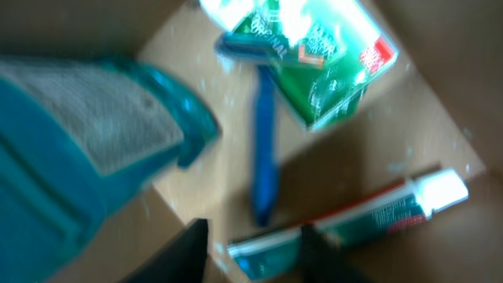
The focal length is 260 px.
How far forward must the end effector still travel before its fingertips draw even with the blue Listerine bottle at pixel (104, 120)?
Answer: 1.4 cm
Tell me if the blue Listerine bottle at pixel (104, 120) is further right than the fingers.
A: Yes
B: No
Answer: B
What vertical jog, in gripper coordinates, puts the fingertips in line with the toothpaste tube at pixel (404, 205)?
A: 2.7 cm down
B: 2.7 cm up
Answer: A
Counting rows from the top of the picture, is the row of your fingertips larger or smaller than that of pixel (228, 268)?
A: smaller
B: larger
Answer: A
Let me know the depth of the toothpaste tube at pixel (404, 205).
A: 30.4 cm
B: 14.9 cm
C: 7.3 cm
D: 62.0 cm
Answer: B
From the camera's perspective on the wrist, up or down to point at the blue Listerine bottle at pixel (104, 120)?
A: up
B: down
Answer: A
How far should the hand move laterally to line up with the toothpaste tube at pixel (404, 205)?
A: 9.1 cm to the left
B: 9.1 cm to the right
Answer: B
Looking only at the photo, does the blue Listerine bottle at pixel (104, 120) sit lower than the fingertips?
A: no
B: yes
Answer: A
